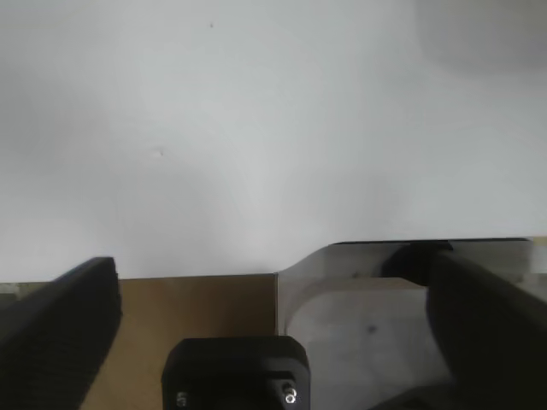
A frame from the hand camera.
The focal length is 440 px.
> Of the surface at x=69, y=302 and the surface at x=338, y=239, which has the smaller depth? Reply in plain English.
The surface at x=69, y=302 is the nearer one.
> Is the surface at x=186, y=108 or the surface at x=476, y=287 the nearer one? Reply in plain English.
The closer one is the surface at x=476, y=287.
> At what distance from the camera does the surface at x=349, y=94 appear? Reply in plain English.
Estimated at 301 millimeters.
> Camera-to-surface at x=129, y=135 range? Reply in plain English.
The depth is 295 millimeters.
